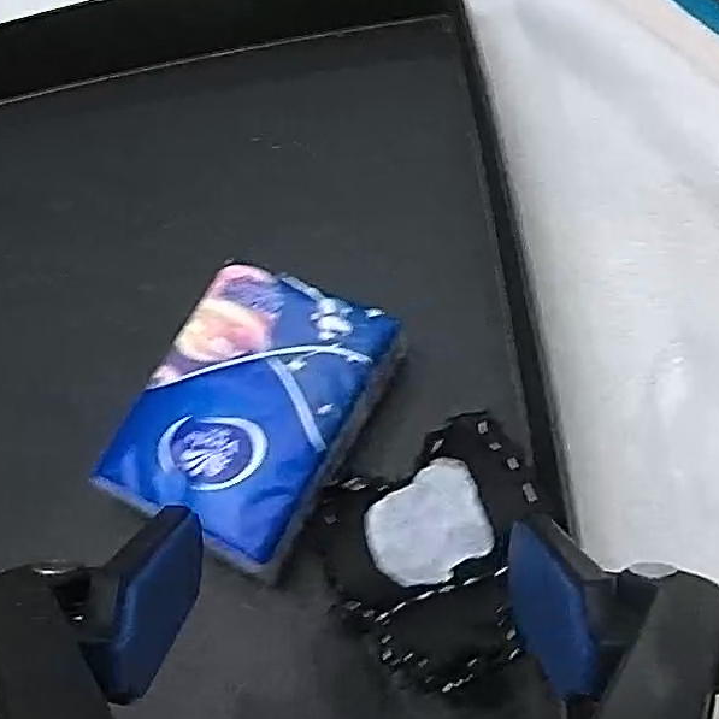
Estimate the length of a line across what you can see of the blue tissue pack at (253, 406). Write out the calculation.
Real size ≈ 5.2 cm
Edges: (167, 357), (343, 459)
Size in the image = sqrt((343 - 167)^2 + (459 - 357)^2) = 203 px
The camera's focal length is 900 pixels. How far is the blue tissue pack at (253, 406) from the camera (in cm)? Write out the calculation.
Distance from the camera = focal length * real size / size in the image = 900 * 5.2 / 203 = 23.1 cm
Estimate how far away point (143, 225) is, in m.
0.278
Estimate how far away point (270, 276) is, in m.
0.236
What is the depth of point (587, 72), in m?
0.275
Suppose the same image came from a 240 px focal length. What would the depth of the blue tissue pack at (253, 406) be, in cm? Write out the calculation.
Distance from the camera = focal length * real size / size in the image = 240 * 5.2 / 203 = 6.1 cm
